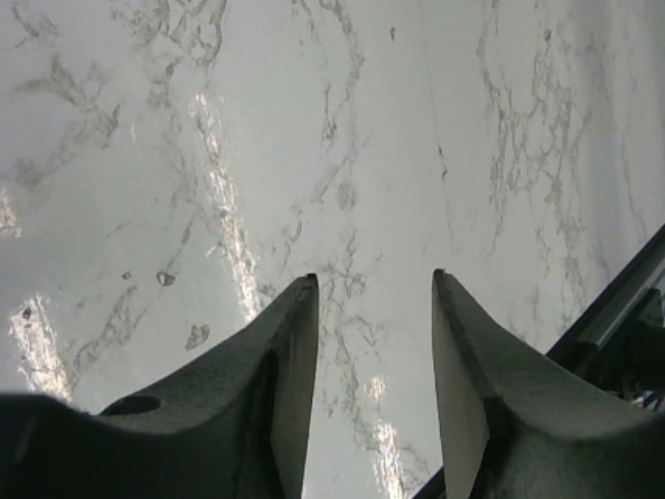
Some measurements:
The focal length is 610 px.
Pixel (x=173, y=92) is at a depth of 8 inches.
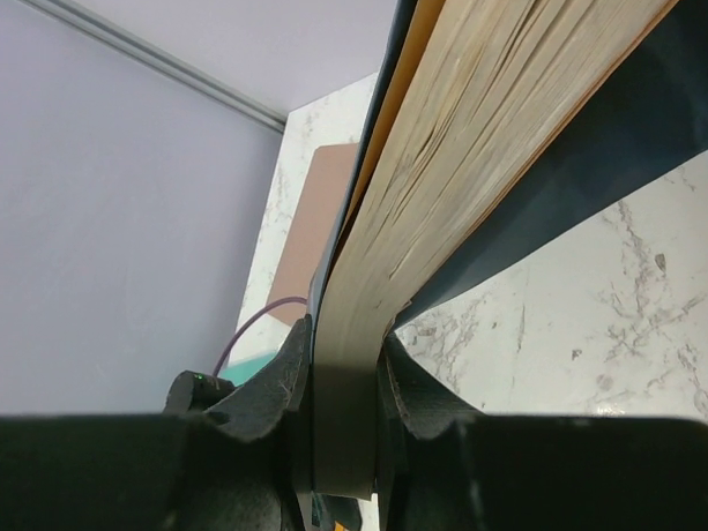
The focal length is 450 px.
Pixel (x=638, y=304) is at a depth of 14 inches.
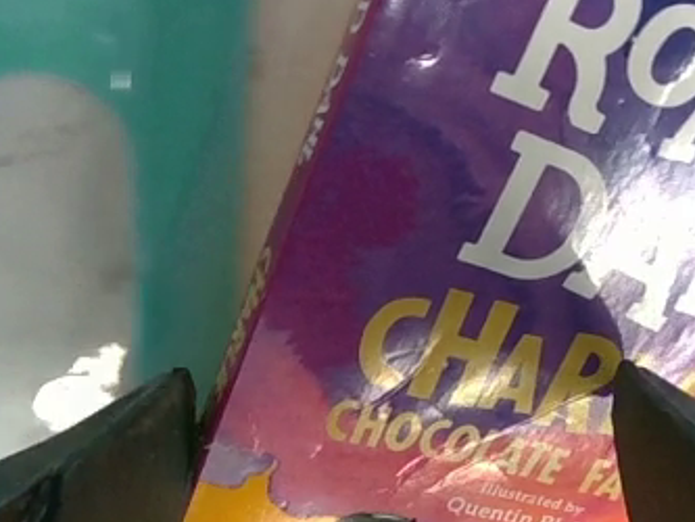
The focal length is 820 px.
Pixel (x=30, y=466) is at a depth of 4 inches.
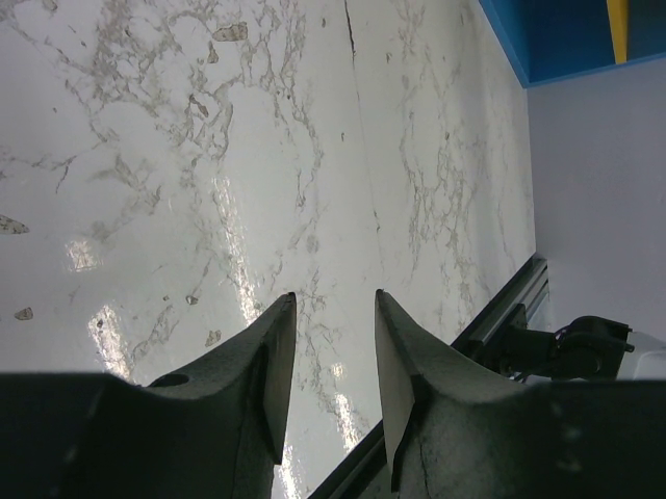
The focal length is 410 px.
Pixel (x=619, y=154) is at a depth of 27 inches.
